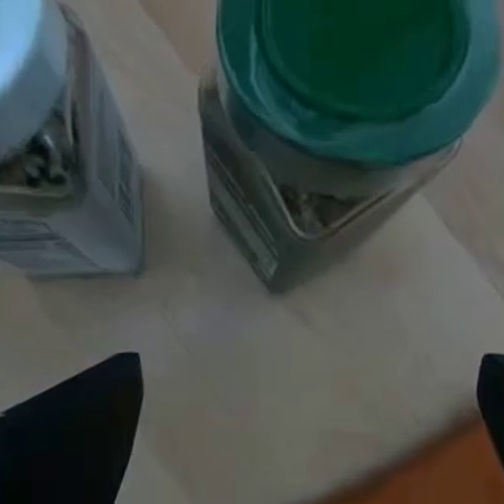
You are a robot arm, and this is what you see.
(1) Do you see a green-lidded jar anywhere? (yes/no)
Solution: yes
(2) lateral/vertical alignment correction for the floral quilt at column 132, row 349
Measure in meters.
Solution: I can't see the floral quilt here.
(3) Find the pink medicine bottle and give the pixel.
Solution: I'd need a view that shows the pink medicine bottle, and this one doesn't.
